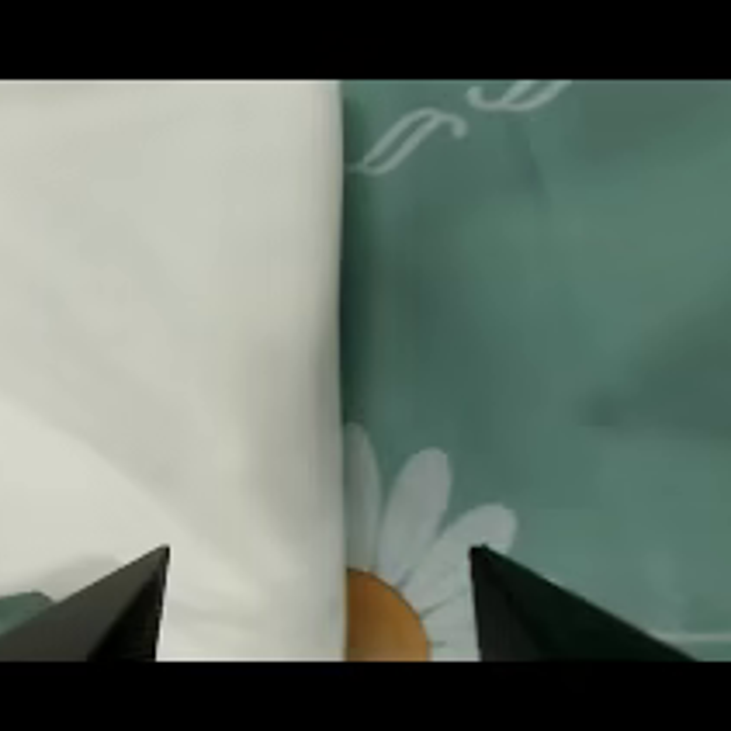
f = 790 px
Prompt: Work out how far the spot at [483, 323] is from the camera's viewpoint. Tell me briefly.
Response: Somewhere near 186mm.

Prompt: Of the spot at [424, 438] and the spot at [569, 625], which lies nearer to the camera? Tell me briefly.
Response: Pretty sure it's the spot at [569, 625].

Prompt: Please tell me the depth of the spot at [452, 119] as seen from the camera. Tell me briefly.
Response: Maybe 180mm.

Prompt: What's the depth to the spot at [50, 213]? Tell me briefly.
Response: That's 250mm.

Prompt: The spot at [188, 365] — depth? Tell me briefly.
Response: 236mm, roughly.

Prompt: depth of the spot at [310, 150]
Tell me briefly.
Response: 197mm.

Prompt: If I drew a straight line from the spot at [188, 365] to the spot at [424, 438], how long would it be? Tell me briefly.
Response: ~79mm

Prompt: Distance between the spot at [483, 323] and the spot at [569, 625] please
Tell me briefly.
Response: My estimate is 70mm.

